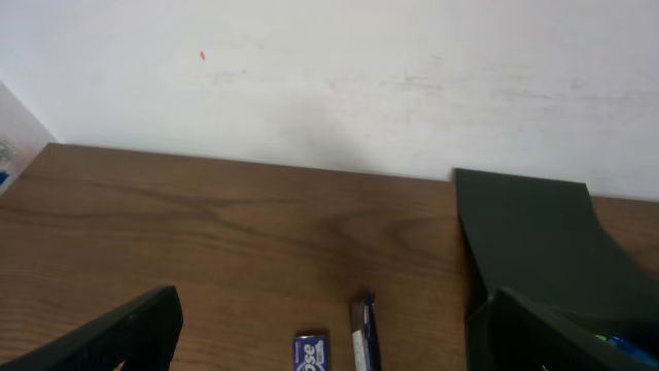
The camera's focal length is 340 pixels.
the surface at 588,292 distance to camera (cm): 35.0
camera depth of the surface at 566,289 (cm): 35.3
closer to camera (the surface at 462,225 vs the surface at 92,123): surface at 462,225
camera-to-surface at 105,57 distance (cm): 46.8
the surface at 182,77 distance from viewpoint (cm): 47.9
point-to-point distance the surface at 588,292–the surface at 566,289 (cm): 2.1
